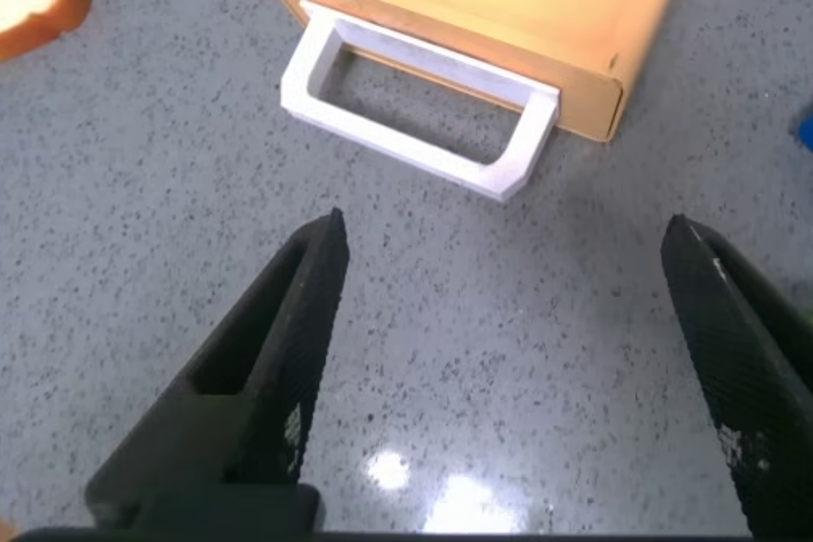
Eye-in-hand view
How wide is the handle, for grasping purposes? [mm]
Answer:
Approx. 58 millimetres
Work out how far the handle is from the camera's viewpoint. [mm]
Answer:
Approx. 259 millimetres
